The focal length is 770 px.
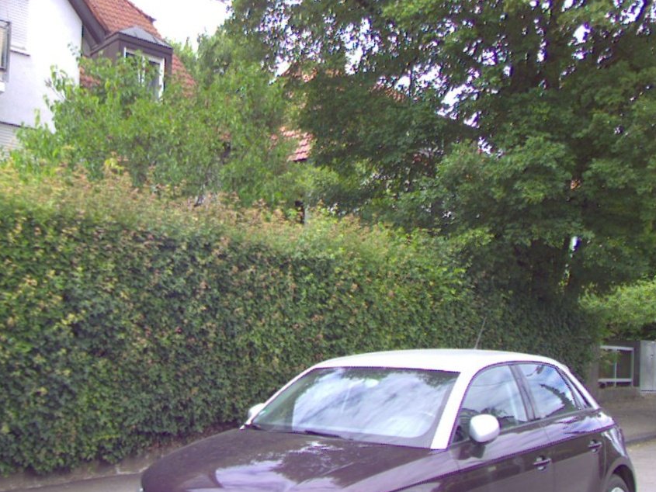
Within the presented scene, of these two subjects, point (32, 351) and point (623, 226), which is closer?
point (32, 351)

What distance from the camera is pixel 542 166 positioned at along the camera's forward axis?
37.6 ft

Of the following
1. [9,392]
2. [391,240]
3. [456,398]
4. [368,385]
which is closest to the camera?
[456,398]

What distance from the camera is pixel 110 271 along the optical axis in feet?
21.5

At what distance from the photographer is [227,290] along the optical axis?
774 cm

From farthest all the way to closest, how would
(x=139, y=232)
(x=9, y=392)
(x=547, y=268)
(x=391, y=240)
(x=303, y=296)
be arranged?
(x=547, y=268) > (x=391, y=240) > (x=303, y=296) > (x=139, y=232) > (x=9, y=392)

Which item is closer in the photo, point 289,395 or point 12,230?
point 289,395

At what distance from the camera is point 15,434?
19.3ft

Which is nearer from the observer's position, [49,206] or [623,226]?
[49,206]

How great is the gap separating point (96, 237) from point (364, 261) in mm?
4020

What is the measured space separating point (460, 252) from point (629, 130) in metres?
2.49

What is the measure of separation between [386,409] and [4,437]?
2.99m

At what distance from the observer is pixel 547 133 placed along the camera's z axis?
11.6 metres

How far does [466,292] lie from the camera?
454 inches

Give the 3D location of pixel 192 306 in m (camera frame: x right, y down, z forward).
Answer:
(-1.28, 0.55, 7.27)

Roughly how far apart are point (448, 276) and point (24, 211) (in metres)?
6.70

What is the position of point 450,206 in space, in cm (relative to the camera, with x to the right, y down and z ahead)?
(173, -53, 1216)

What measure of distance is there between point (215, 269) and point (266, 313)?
0.84 m

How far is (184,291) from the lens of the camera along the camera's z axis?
7.28m

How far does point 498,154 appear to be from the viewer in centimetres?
1180

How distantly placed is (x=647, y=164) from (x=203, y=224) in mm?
6331

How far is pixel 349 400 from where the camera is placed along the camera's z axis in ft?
15.7

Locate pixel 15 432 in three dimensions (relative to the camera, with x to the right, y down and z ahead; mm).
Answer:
(-2537, 1468, 5889)
